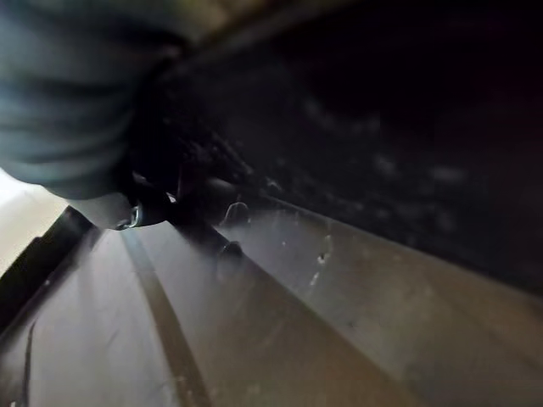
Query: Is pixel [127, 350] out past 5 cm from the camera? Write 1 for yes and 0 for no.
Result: 1
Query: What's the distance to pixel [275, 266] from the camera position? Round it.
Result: Somewhere near 8 cm.
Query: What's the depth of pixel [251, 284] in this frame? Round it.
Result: The camera is 8 cm from pixel [251, 284].
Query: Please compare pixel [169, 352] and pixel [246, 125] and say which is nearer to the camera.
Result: It looks like pixel [246, 125] is nearer.
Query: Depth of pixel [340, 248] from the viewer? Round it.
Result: Looks like 7 cm.
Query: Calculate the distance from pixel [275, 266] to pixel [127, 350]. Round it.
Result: About 7 cm apart.
